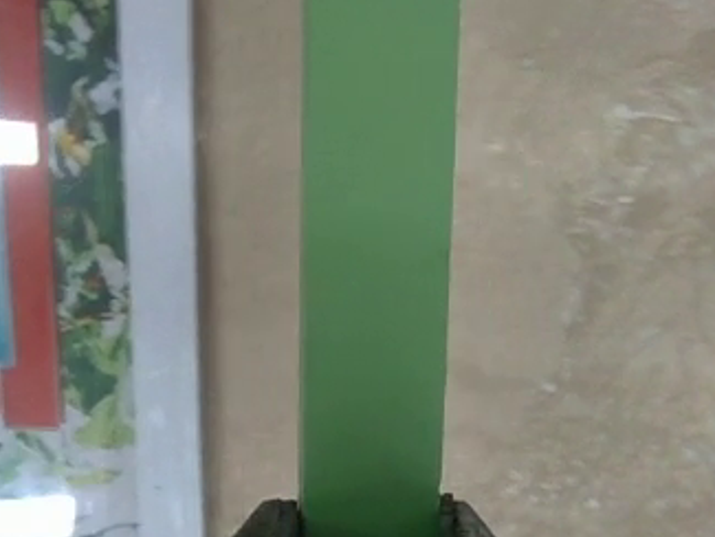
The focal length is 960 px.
Question: is the spot at (482,157) further away than 270 mm from cam
Answer: no

Question: Checking: how far is the spot at (526,401) from my camera right now (millimetres)? No need to be exact. Tell me briefly.
Answer: That's 220 mm.

Question: What depth would a depth sensor at the camera report for the spot at (205,469) (millimetres)? No need to be exact. Tell me briefly.
Answer: Looks like 218 mm.

